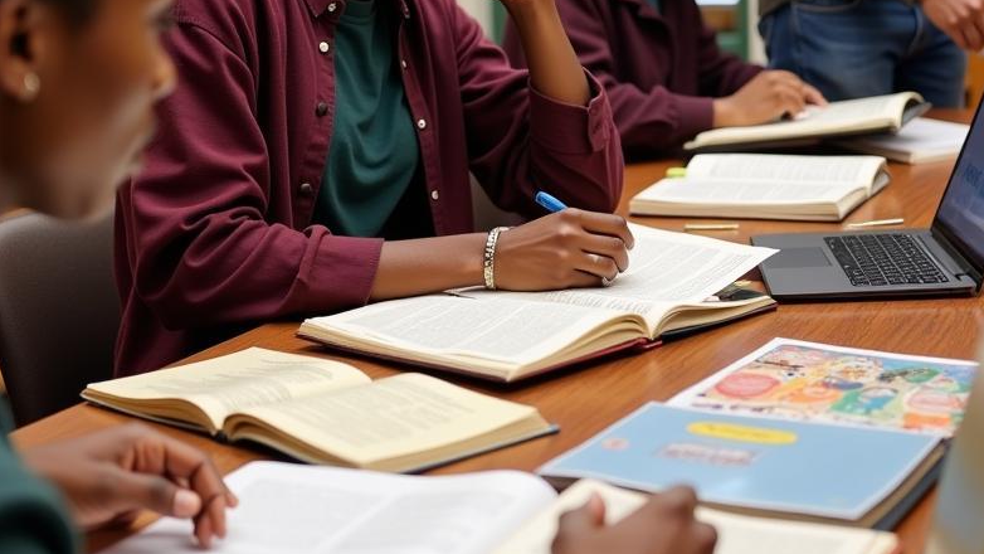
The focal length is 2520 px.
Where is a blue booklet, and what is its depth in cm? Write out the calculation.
Location: (760, 461)
Opposite edges: (544, 465), (930, 476)
Span in the image = sqrt((930 - 544)^2 + (476 - 465)^2) = 386 px
Physical span ≈ 23.3 cm
Depth = focal length * physical span / span in the image = 2520 * 23.3 / 386 = 152.1 cm
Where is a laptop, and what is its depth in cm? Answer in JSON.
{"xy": [949, 227], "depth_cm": 217.3}
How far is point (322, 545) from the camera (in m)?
1.422
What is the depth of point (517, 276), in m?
1.984
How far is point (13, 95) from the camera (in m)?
1.156
